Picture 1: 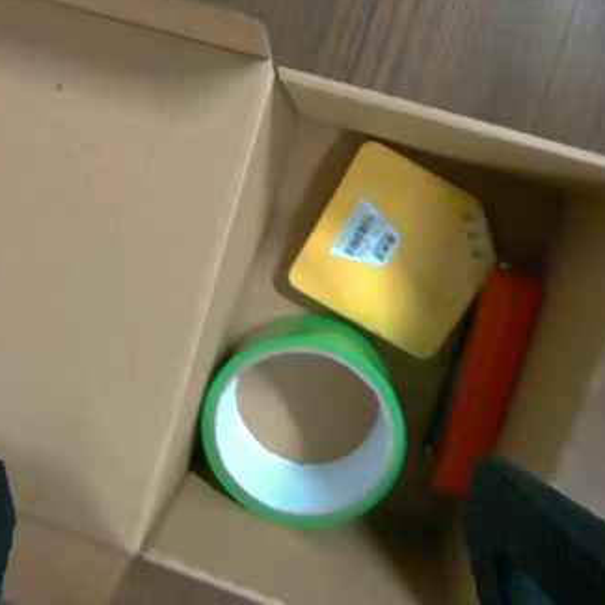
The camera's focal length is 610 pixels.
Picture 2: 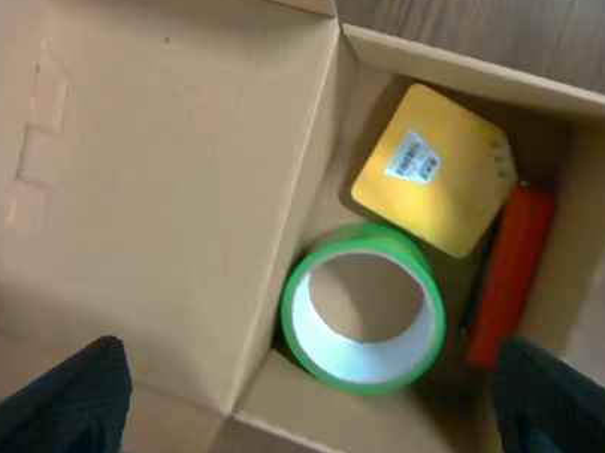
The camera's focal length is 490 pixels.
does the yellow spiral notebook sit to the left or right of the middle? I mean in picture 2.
right
